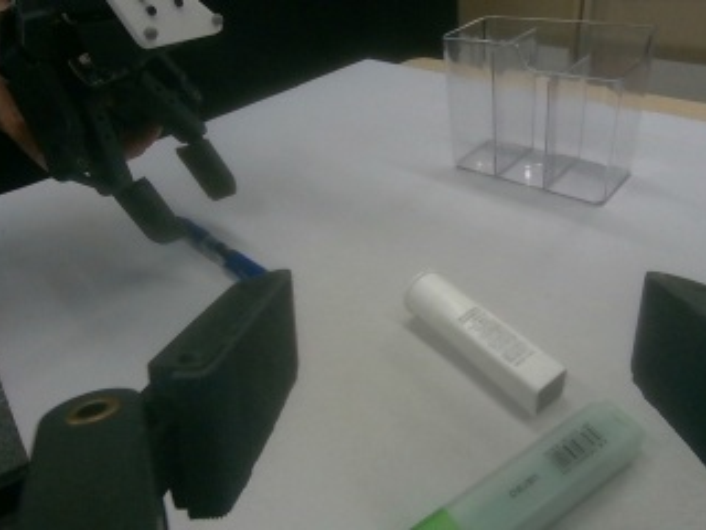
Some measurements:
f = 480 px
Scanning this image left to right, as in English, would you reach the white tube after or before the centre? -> After
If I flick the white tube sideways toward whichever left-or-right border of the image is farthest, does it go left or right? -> Left
